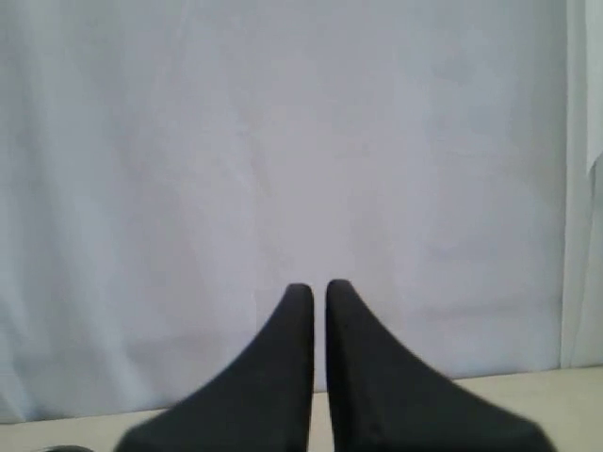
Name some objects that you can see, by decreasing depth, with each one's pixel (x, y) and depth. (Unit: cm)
- white curtain: [582, 313]; 70.9 cm
- white curtain: [168, 168]; 69.9 cm

